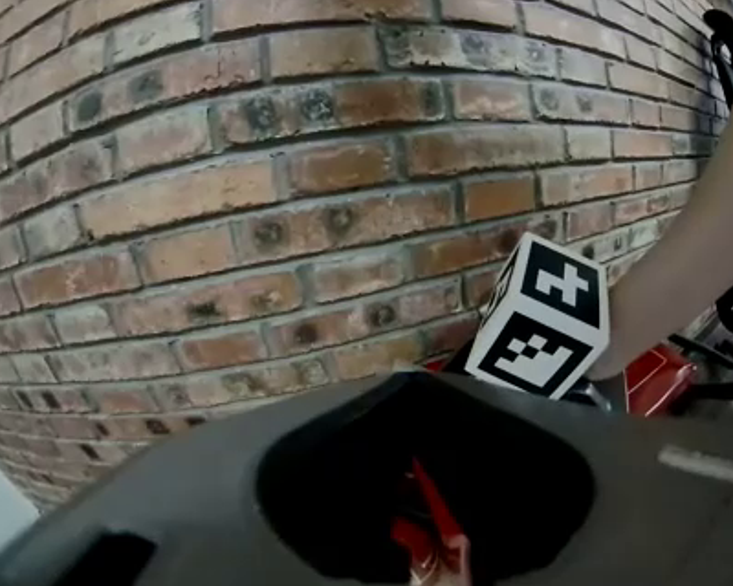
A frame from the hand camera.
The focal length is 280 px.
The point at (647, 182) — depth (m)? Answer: 0.334 m
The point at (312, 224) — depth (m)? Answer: 0.282 m
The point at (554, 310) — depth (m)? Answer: 0.131 m
